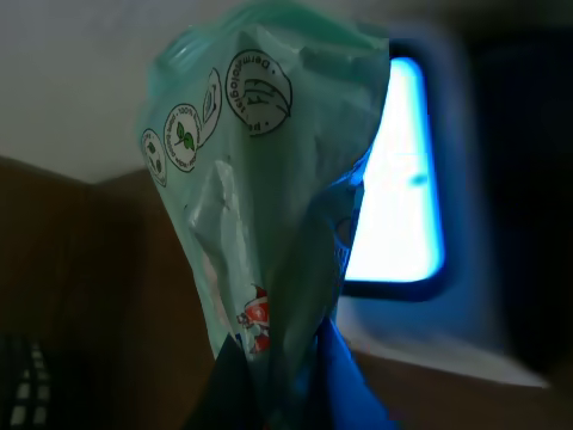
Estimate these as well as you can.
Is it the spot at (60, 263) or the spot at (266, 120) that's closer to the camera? spot at (266, 120)
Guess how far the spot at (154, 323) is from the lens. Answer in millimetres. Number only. 397
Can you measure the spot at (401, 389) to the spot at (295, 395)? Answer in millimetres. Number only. 144
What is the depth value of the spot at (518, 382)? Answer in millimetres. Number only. 153
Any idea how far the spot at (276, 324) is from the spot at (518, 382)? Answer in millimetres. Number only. 129
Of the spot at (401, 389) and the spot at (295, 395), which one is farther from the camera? spot at (401, 389)
